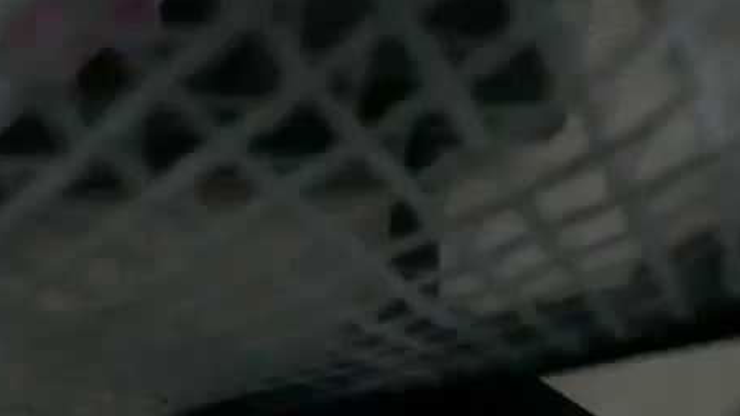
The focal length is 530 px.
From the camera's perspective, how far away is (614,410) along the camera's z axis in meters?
0.14

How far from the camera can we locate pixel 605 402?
13.7cm

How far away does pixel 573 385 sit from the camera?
0.14m

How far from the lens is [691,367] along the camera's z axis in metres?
0.14

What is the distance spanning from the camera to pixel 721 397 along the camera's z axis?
14.3 cm

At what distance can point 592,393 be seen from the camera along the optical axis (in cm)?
13.7

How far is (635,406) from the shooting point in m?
0.14
